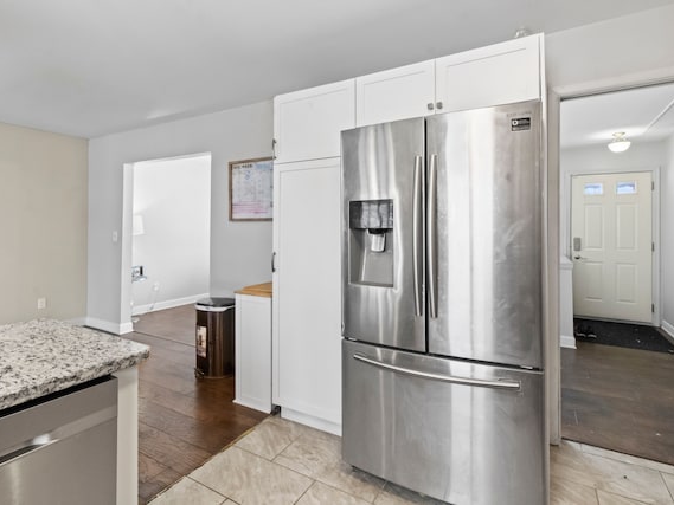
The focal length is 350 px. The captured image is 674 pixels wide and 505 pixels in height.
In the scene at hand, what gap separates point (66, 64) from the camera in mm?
2628

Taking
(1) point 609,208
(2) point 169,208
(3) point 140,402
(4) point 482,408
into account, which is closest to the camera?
(4) point 482,408

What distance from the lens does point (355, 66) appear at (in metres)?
2.69

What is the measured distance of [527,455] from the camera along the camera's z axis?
58.4 inches

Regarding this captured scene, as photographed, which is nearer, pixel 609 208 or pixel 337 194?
pixel 337 194

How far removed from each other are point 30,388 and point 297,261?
162cm

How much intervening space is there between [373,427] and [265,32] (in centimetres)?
238

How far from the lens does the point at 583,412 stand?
2541mm

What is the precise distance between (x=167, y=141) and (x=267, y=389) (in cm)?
309

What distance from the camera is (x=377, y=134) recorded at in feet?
5.92

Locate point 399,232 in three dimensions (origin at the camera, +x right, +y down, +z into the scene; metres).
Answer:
(0.31, -0.10, 1.74)

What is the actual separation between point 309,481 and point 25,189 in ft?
15.2

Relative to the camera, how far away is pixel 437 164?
65.0 inches

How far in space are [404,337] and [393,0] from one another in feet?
5.84

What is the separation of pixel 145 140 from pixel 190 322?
2.52 metres

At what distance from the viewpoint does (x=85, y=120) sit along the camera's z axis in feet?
12.8

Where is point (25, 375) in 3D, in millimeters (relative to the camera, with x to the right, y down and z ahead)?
(-777, 307, 880)

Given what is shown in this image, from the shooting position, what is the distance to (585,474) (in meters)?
1.92

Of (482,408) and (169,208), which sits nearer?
(482,408)

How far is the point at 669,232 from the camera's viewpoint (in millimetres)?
4463

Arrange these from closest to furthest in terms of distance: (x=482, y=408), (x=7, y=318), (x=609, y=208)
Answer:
1. (x=482, y=408)
2. (x=7, y=318)
3. (x=609, y=208)

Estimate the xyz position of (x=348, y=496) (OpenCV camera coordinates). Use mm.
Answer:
(60, 1215, 1758)

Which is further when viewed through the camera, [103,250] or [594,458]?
[103,250]
